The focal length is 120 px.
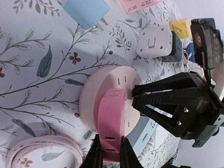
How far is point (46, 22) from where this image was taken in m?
0.106

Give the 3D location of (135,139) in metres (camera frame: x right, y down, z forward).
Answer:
(0.043, 0.100, 0.191)

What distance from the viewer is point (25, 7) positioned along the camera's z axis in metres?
0.086

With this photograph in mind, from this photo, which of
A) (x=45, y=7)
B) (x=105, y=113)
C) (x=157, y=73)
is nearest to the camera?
(x=105, y=113)

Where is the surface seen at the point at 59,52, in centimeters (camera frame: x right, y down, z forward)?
(-5.7, -3.3, 12.1)

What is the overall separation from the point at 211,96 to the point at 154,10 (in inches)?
10.38

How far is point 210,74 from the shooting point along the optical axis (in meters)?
0.106

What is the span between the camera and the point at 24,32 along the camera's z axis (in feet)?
0.302

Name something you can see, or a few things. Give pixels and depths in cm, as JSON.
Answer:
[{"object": "pink plug", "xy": [111, 126], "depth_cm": 7.7}]

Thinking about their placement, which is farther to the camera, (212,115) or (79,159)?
(79,159)

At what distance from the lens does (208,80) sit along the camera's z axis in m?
0.112

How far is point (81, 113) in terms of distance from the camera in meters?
0.138

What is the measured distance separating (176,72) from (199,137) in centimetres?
31.6

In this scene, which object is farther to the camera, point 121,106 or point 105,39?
point 105,39

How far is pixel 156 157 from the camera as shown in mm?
342

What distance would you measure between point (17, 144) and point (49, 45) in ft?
0.375

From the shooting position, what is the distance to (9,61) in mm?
85
